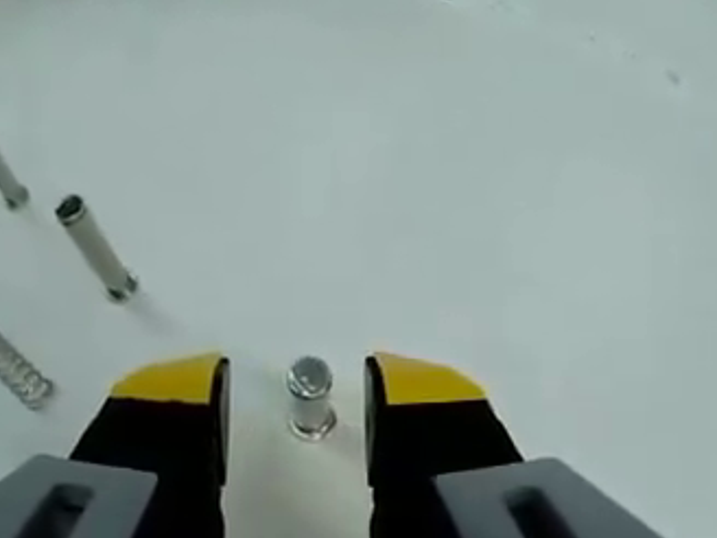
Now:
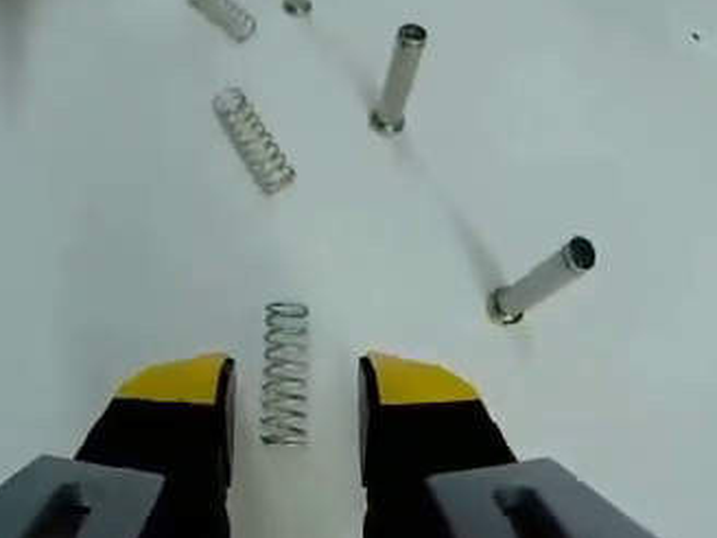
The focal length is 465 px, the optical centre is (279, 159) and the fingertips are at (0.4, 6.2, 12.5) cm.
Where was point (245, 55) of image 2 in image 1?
out of view
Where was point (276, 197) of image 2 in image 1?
[46, 409]
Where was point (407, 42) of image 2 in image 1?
[67, 220]
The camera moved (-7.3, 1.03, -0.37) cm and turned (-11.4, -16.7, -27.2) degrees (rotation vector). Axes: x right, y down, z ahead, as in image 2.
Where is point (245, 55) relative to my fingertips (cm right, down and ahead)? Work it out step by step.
Match in image 1: out of view, so can't triangulate
Depth ≈ 24.2 cm
Right of the camera = (x - centre x) * depth / focal length = (245 - 279) * 24.2 / 465 = -1.8 cm
Down from the camera = (y - centre y) * depth / focal length = (55 - 159) * 24.2 / 465 = -5.4 cm
Offset = (right, down, depth) - fingertips = (-1.8, -5.4, 24.2) - (0.4, 6.2, 12.5) = (-2.2, -11.6, 11.7) cm
Between the fingers? no
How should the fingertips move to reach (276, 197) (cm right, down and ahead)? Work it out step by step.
Match in image 1: (46, 409)
Lens distortion: too large to triangulate
Depth ≈ 19.3 cm
Right of the camera = (x - centre x) * depth / focal length = (276 - 279) * 19.3 / 465 = -0.1 cm
Down from the camera = (y - centre y) * depth / focal length = (197 - 159) * 19.3 / 465 = 1.6 cm
Offset = (right, down, depth) - fingertips = (-0.1, 1.6, 19.3) - (0.4, 6.2, 12.5) = (-0.5, -4.6, 6.8) cm
Between the fingers? no
